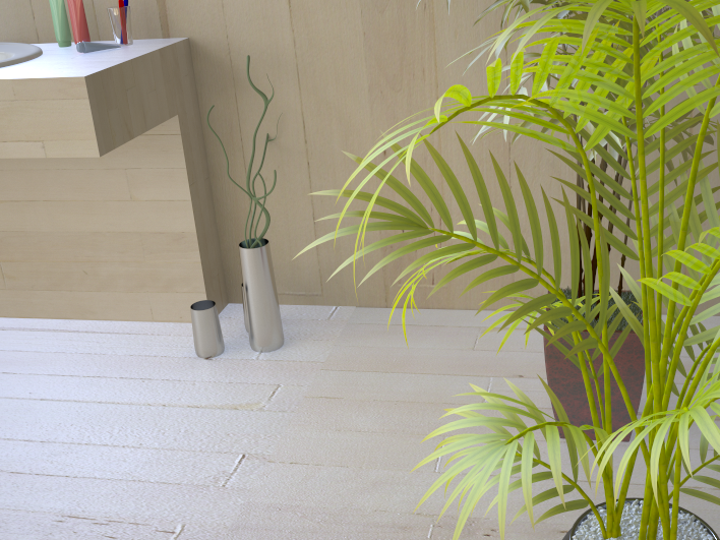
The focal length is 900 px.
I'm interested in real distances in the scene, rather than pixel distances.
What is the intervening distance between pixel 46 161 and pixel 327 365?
3.16 feet

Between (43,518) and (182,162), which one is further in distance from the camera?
(182,162)

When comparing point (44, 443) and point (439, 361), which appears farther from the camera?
point (439, 361)

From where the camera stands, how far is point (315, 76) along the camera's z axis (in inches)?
92.2

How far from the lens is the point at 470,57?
2224 mm

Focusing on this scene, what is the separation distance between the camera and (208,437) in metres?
2.01

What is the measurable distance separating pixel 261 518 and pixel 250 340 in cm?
71

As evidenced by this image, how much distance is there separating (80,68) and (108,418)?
80 cm

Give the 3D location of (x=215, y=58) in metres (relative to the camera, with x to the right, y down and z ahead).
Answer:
(-0.38, -0.56, 2.39)

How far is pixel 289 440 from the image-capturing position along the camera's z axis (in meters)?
1.97

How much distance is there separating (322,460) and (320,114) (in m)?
0.94

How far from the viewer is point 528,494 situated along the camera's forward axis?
1040 millimetres

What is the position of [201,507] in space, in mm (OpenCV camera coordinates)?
(-305, 461, 1784)

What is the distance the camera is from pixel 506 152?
230 centimetres

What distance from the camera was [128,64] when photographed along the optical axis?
6.84ft

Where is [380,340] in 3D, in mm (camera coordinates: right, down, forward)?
(56, 184, 2373)

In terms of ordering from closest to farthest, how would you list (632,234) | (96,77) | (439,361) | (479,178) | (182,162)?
(479,178), (632,234), (96,77), (439,361), (182,162)

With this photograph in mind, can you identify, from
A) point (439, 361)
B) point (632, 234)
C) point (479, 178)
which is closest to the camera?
point (479, 178)

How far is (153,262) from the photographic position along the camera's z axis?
2526 mm

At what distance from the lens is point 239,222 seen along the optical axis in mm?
2564

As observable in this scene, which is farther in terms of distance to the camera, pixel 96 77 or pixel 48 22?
pixel 48 22

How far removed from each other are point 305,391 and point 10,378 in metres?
0.79

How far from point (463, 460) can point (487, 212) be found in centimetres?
31
